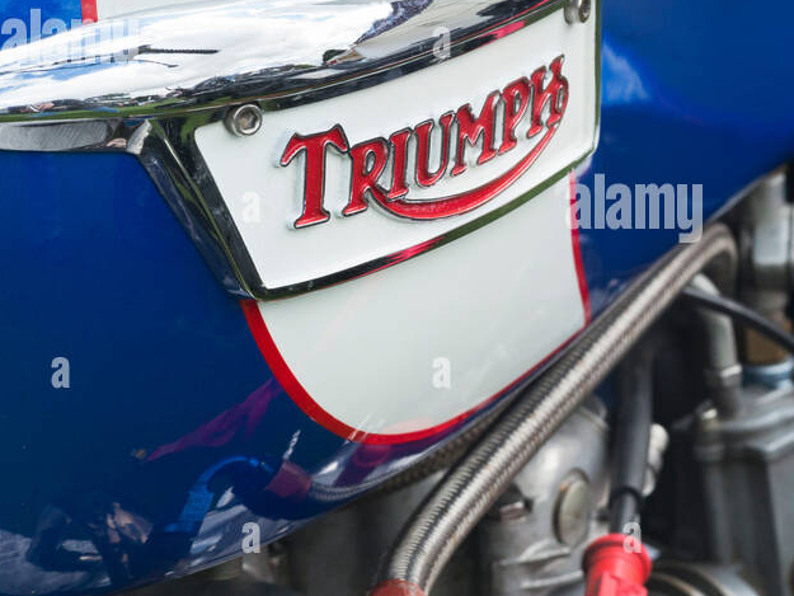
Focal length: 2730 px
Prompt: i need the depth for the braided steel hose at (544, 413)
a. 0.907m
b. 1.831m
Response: a. 0.907m

